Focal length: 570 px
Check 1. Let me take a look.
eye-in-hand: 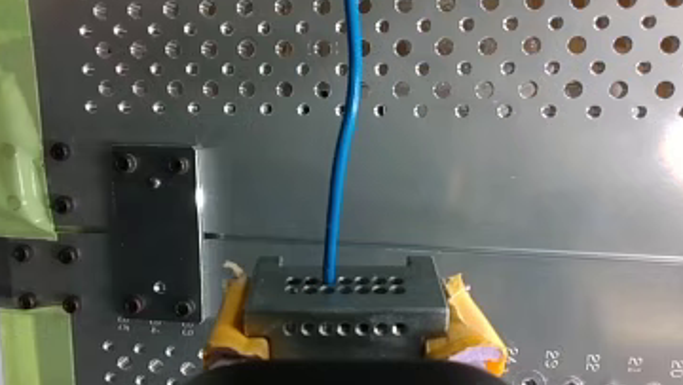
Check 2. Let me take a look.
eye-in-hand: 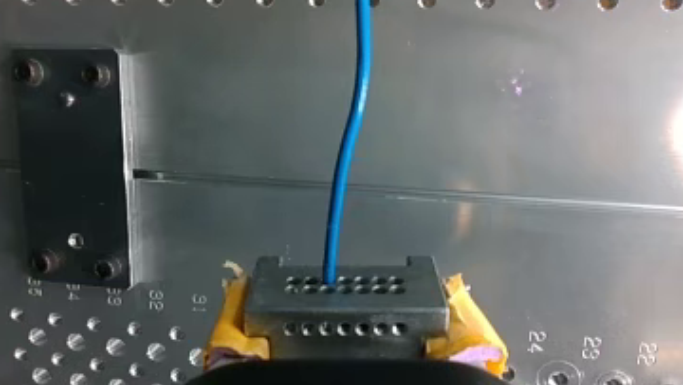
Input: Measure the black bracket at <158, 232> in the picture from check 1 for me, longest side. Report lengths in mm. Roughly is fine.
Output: 98 mm.
